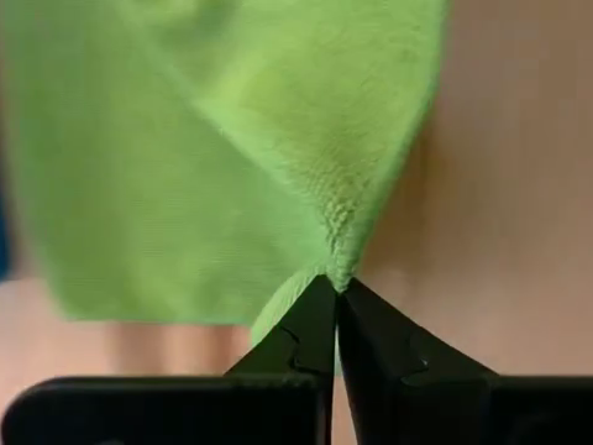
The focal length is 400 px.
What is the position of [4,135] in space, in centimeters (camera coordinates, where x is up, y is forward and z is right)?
(5.2, 24.0, -17.4)

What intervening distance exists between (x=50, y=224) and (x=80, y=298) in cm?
4.9

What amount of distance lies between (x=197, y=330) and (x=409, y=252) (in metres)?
0.127

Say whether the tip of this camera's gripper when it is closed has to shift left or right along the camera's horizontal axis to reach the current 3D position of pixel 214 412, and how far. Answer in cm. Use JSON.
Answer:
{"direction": "left", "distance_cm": 1.9}

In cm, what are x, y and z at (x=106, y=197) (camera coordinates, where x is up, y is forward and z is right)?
(1.4, 23.0, -10.8)

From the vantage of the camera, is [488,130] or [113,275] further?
[113,275]

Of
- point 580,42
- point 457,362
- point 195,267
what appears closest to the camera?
point 457,362

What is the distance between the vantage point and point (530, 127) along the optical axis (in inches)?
6.84

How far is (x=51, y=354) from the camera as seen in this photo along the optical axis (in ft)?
0.878

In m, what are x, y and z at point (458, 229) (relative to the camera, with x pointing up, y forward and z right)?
(-0.003, 0.186, 0.076)

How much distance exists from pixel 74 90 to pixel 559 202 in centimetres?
25.4

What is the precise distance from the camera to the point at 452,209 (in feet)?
0.611

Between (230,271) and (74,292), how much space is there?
0.106 metres

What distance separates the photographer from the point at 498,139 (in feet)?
0.584

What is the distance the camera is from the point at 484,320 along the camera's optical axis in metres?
0.187

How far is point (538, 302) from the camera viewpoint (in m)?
0.179

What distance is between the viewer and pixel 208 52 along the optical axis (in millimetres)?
199

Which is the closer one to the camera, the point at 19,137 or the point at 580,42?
the point at 580,42

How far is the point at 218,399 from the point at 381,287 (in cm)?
17.3

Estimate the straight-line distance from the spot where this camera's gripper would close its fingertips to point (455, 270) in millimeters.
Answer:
101

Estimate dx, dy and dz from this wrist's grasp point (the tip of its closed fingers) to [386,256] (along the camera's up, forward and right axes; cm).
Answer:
(0.3, 8.8, 3.2)

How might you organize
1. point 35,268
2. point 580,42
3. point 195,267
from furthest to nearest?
point 35,268 → point 195,267 → point 580,42

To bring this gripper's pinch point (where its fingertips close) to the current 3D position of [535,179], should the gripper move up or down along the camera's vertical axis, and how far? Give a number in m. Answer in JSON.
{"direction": "up", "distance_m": 0.039}

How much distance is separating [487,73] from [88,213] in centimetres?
22.3

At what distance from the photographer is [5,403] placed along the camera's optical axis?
285 millimetres

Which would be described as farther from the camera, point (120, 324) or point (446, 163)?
point (120, 324)

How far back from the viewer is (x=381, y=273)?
19.9cm
